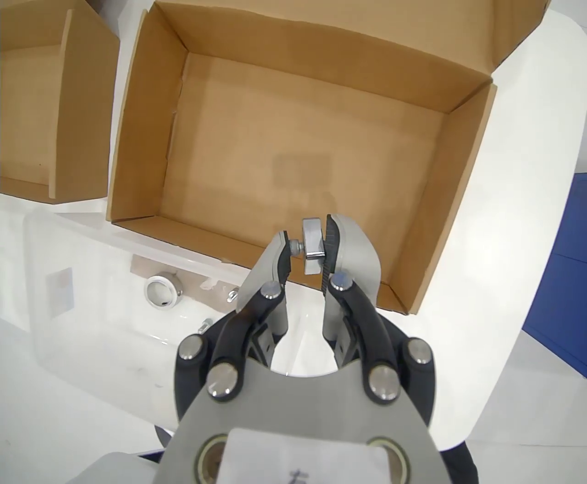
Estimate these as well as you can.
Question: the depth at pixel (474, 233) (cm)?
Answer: 24.9 cm

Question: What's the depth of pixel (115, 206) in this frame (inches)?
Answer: 8.3 in

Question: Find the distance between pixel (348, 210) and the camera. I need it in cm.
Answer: 25.6 cm

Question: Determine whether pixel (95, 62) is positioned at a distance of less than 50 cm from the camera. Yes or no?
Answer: Yes

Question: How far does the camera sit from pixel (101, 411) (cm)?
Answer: 119.9 cm

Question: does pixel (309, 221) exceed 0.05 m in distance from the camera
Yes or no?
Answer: Yes

